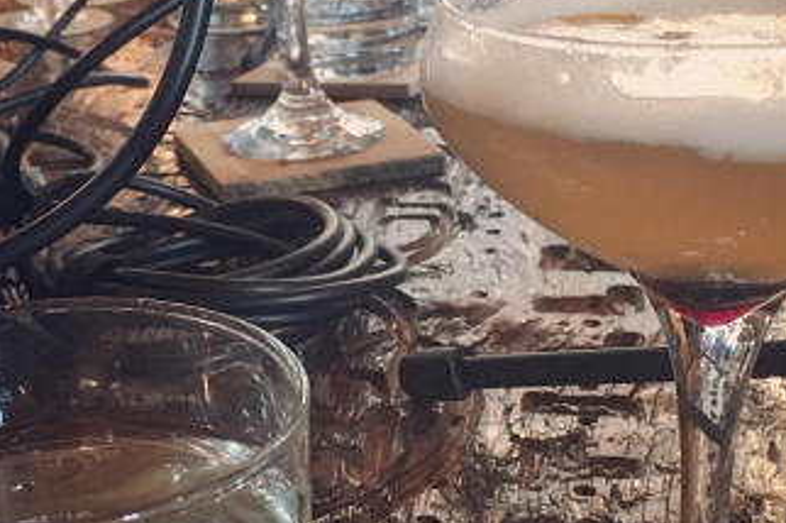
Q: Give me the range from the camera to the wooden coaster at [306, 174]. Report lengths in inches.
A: 35.4
